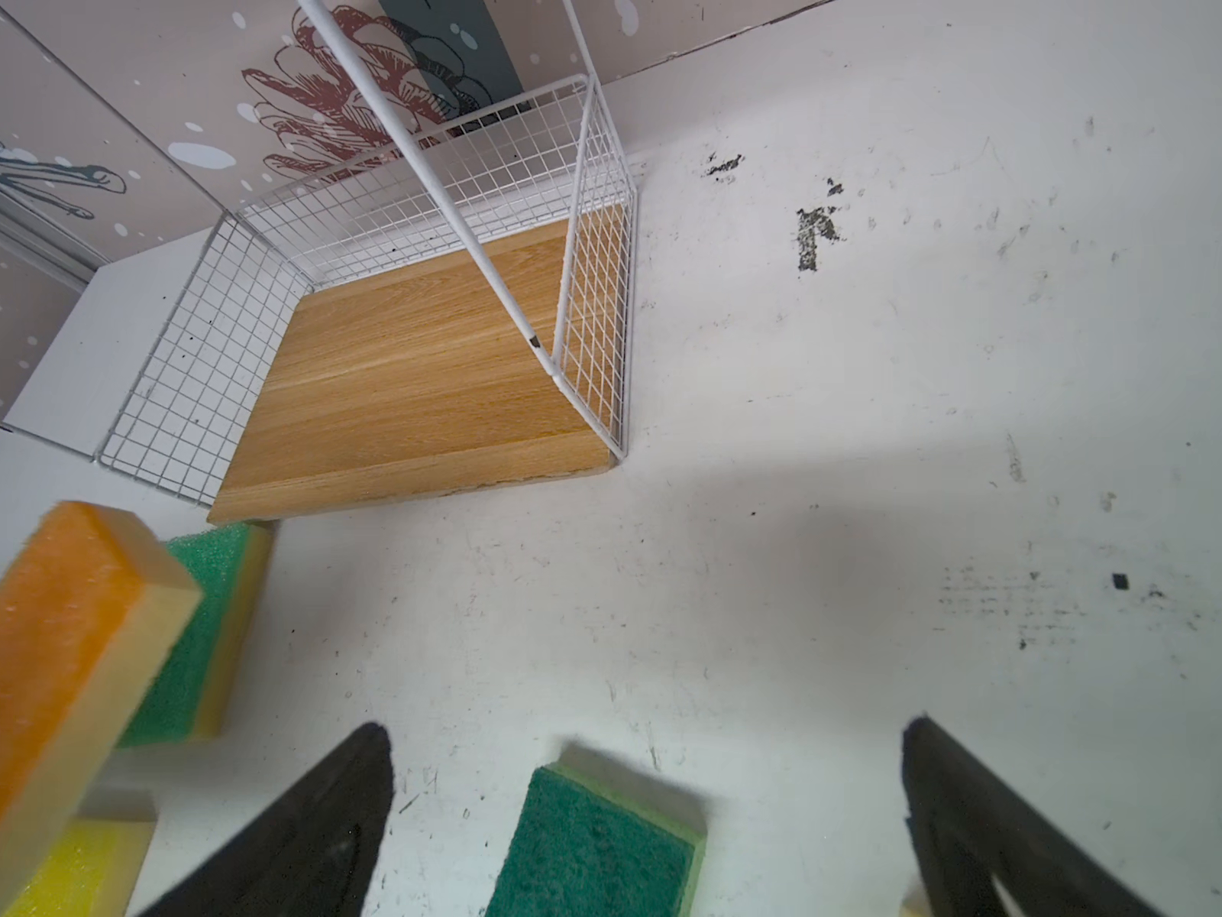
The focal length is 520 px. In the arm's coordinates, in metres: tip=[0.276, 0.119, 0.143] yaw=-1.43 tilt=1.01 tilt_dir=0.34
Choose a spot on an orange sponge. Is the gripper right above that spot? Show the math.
Orange sponge: pixel (95, 590)
Where the gripper would land: (742, 751)
Gap right in the image ≈ -0.158 m
Gap up in the image ≈ 0.038 m
Image right, in the arm's axes = (cos(yaw), sin(yaw)) = (cos(-1.43), sin(-1.43)) = (0.140, -0.990)
Image up, in the arm's axes = (-sin(yaw), cos(yaw)) = (0.990, 0.140)
Move = gap right × image right + gap up × image up = -0.158 × (0.140, -0.990) + 0.038 × (0.990, 0.140) = (0.015, 0.162) m
New position = tip + move = (0.276, 0.119) + (0.015, 0.162) = (0.291, 0.281) m
Distance to move = √(0.015² + 0.162²) = 0.163 m
Lined up (within 0.02 m)? 0.163 ≥ 0.02, so no
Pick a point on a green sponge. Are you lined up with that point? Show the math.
Green sponge: pixel (599, 857)
Where the gripper would land: (742, 751)
Gap right in the image ≈ -0.053 m
Gap up in the image ≈ -0.033 m
Image right, in the arm's axes = (cos(yaw), sin(yaw)) = (cos(-1.43), sin(-1.43)) = (0.140, -0.990)
Image up, in the arm's axes = (-sin(yaw), cos(yaw)) = (0.990, 0.140)
Move = gap right × image right + gap up × image up = -0.053 × (0.140, -0.990) + (-0.033) × (0.990, 0.140) = (-0.040, 0.048) m
New position = tip + move = (0.276, 0.119) + (-0.040, 0.048) = (0.236, 0.167) m
Distance to move = √((-0.040)² + 0.048²) = 0.062 m
Lined up (within 0.02 m)? 0.062 ≥ 0.02, so no
